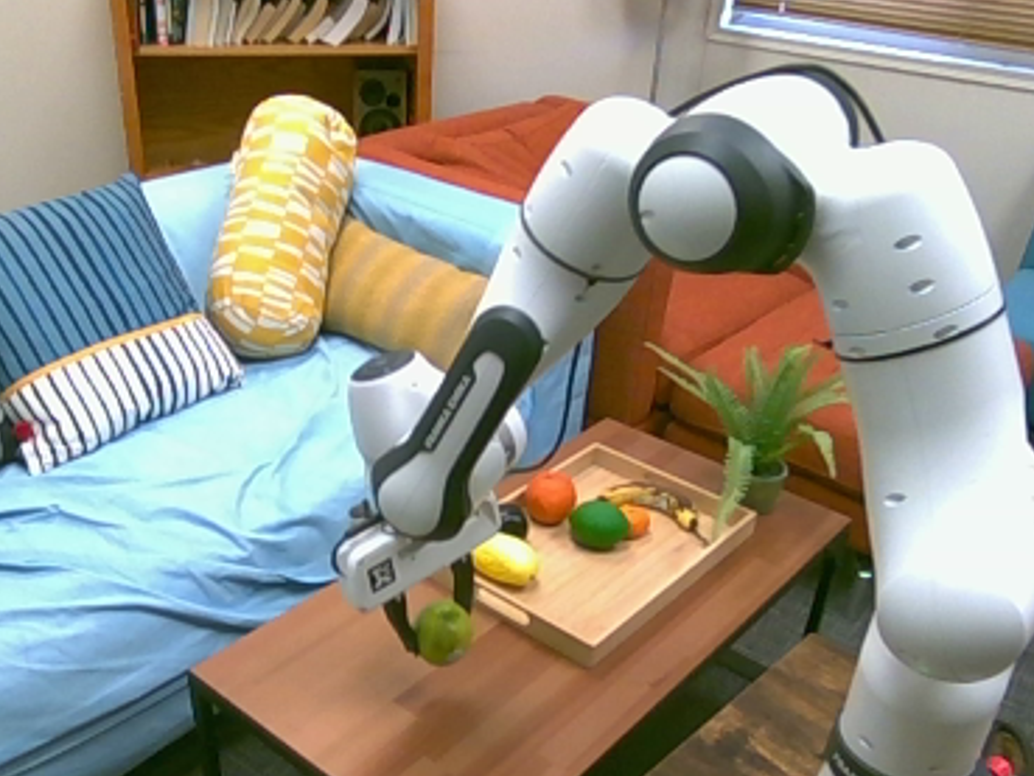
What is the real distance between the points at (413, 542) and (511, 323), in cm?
34.9
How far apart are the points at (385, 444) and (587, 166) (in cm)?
35.9
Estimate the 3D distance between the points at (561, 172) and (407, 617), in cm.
53.9
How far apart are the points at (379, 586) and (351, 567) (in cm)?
4.5
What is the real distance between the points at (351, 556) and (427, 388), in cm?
19.8
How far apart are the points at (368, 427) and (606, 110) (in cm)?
38.7
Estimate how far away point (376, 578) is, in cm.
117.8
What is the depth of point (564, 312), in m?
0.902
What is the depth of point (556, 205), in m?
0.865
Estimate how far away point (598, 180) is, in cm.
83.5
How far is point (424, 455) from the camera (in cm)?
98.9
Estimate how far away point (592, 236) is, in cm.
85.8
